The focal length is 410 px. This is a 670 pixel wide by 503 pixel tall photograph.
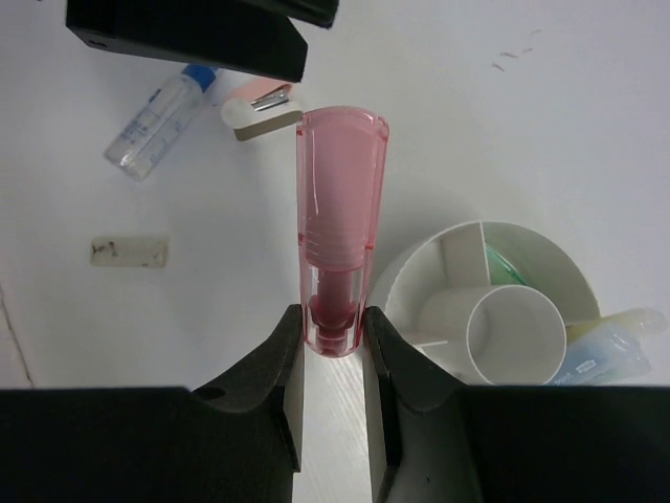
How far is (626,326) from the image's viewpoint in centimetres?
23.2

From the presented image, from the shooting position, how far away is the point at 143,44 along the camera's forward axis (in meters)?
0.135

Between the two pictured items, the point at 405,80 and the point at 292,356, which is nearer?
the point at 292,356

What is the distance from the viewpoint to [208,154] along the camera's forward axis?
0.342 metres

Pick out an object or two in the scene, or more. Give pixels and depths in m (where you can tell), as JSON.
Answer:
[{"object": "round white divided bowl", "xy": [529, 275], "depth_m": 0.304}, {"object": "clear pink marker-like stick", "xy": [340, 210]}]

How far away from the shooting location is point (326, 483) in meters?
0.326

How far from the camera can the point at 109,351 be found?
0.317m

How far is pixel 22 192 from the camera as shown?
1.055ft

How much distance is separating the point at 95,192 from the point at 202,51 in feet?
0.797

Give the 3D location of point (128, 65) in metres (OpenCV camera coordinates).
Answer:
(-0.180, -0.160, 0.342)

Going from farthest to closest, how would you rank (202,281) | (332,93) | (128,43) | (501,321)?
(332,93) → (202,281) → (501,321) → (128,43)

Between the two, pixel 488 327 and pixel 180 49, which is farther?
pixel 488 327

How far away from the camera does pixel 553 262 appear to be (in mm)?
283

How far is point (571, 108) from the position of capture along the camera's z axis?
389 millimetres

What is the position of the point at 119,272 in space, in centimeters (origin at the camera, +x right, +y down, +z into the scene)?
(-17.7, 1.3, 32.4)

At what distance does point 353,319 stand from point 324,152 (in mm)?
59

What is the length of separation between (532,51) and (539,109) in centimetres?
5.8

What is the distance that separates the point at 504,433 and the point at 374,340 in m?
0.078
